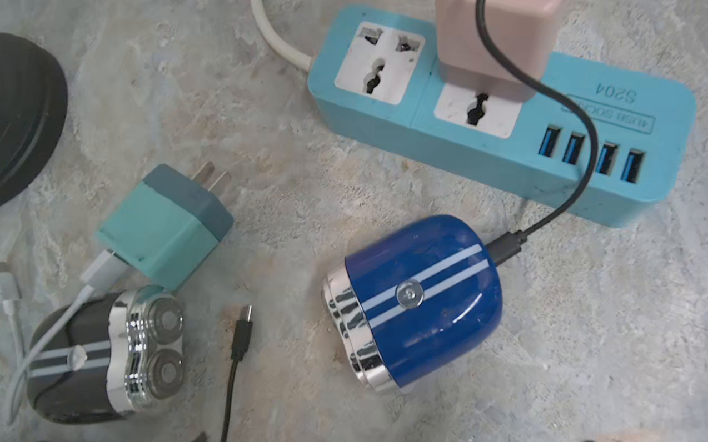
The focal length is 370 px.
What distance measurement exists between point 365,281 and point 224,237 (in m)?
0.090

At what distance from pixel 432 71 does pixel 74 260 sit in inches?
8.45

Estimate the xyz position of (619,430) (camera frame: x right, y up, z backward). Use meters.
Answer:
(0.105, -0.078, -0.132)

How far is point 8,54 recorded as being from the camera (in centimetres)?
26.9

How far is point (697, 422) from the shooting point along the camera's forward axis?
0.126 meters

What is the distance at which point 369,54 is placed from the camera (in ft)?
0.573

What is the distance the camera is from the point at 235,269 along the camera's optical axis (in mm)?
195

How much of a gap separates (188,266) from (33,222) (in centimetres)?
11.5

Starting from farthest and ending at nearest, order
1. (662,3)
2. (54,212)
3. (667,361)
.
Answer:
(54,212)
(662,3)
(667,361)

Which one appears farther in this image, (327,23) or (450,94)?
(327,23)

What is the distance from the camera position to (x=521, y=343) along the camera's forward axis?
0.494ft

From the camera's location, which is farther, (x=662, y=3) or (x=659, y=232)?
(x=662, y=3)

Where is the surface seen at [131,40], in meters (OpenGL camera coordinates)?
(-0.136, 0.105, -0.257)

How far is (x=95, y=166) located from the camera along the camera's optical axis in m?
0.238

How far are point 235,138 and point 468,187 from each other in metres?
0.129

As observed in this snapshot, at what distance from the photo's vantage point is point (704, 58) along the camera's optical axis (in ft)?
0.529

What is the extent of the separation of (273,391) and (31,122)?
8.67 inches

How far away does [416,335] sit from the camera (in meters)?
0.139

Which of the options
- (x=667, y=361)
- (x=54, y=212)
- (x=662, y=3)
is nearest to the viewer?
(x=667, y=361)

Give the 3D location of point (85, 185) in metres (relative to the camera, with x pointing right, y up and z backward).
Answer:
(-0.153, 0.019, -0.236)

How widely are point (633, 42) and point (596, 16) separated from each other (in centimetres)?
2.2

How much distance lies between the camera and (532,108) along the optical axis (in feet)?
0.486
